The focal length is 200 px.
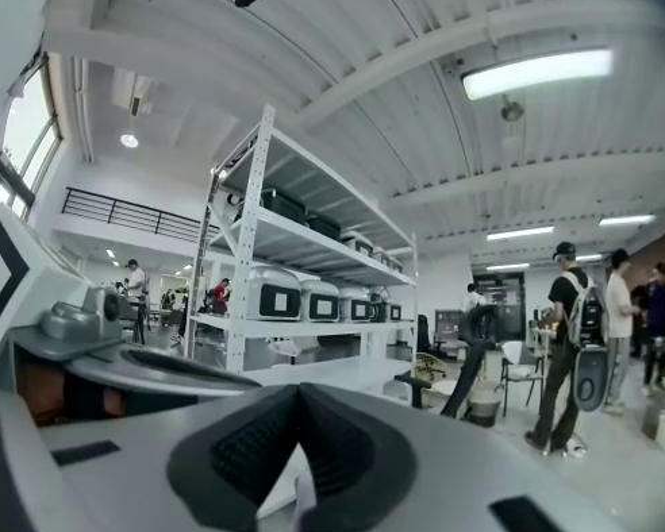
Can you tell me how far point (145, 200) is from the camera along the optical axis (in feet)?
13.426

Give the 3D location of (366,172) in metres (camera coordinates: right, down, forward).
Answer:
(0.471, -1.234, 2.595)

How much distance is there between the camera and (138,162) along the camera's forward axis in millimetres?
3821

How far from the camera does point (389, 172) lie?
8.430 ft

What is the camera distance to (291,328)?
0.752 metres

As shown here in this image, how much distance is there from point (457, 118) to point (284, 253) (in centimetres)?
206.6

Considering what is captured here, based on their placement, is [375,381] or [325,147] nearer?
[375,381]

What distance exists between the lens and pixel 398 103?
157.0 cm

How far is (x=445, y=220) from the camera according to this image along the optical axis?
368.4 centimetres

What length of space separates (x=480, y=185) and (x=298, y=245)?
2.666 metres

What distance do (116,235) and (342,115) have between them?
6131mm

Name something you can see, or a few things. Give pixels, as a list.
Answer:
- cloth [280, 498]

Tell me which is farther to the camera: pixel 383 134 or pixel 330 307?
pixel 383 134

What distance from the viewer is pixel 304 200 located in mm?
1382

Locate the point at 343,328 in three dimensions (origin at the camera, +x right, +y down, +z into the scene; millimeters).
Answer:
(64, 327, 1041)

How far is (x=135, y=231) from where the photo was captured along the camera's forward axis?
4074 millimetres

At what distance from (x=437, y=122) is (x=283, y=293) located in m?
2.151

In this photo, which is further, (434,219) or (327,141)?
(434,219)
